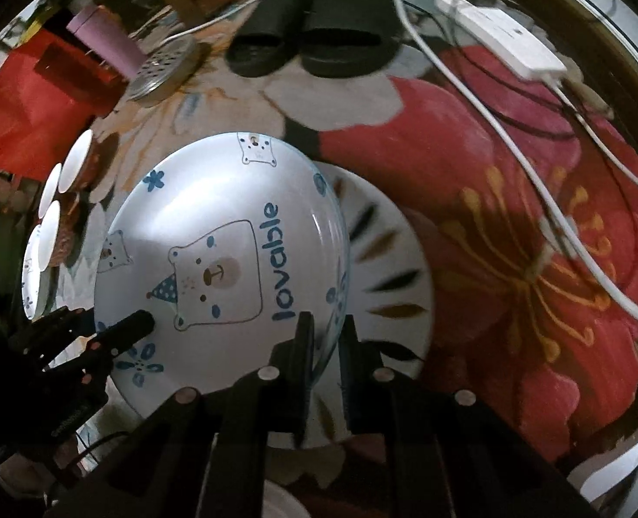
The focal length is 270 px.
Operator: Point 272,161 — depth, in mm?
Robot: Looks like 141mm.
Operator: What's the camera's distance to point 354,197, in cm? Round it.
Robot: It's roughly 17cm from the lens.
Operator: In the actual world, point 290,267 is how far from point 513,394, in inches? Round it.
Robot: That's roughly 7in.
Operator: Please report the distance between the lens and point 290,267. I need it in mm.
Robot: Close to 142mm.
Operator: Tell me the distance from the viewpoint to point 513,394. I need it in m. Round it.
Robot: 0.14m from the camera.
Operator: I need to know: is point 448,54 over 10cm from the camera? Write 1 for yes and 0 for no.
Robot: 1
